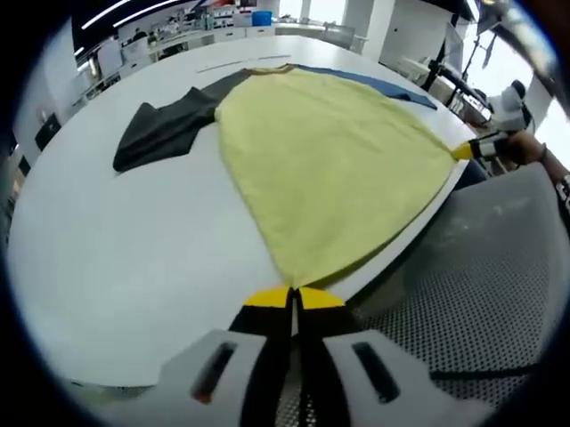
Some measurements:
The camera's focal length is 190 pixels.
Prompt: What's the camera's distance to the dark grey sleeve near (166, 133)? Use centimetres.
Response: 20.5

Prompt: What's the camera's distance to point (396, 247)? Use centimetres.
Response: 15.6

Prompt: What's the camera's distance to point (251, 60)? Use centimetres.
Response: 40.4

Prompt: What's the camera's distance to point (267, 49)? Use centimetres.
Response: 49.3

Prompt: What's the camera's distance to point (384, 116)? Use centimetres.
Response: 27.2

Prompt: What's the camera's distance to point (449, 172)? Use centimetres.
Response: 22.5

